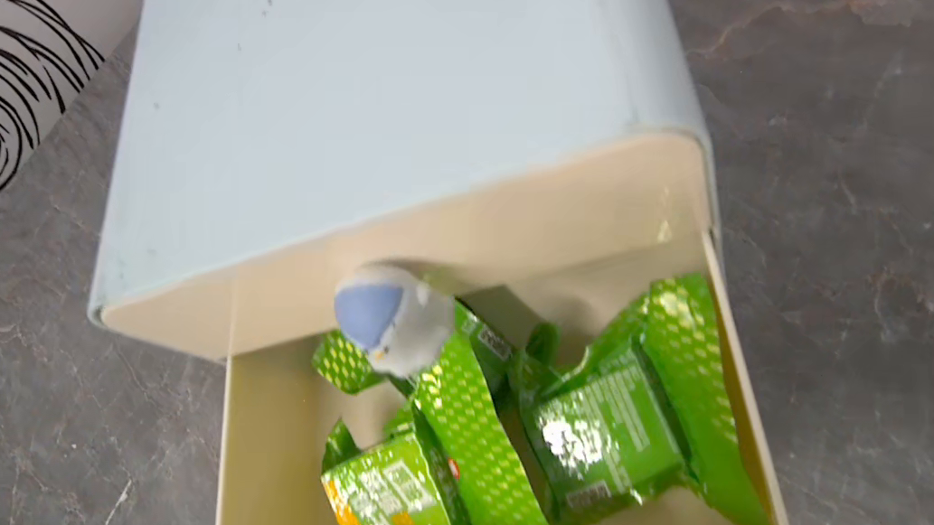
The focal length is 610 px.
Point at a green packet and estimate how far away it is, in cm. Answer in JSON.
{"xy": [386, 484], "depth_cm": 19.6}
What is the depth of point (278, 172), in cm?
15.6
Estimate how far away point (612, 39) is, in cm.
13.0
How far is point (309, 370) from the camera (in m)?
0.242
